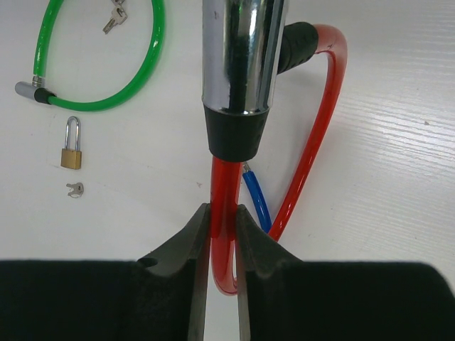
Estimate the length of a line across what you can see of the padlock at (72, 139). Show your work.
Physical size ≈ 7.3 cm
Opposite edges: (70, 168), (74, 116)
Apparent size = sqrt((74 - 70)^2 + (168 - 116)^2) = 52 px
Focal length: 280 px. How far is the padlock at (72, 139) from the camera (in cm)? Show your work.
Distance from the camera = focal length * physical size / apparent size = 280 * 7.3 / 52 = 39.3 cm
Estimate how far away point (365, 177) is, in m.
0.257
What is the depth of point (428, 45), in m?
0.227
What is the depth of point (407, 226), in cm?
24.9
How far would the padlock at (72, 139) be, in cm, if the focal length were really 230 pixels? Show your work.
Distance from the camera = focal length * physical size / apparent size = 230 * 7.3 / 52 = 32.3 cm
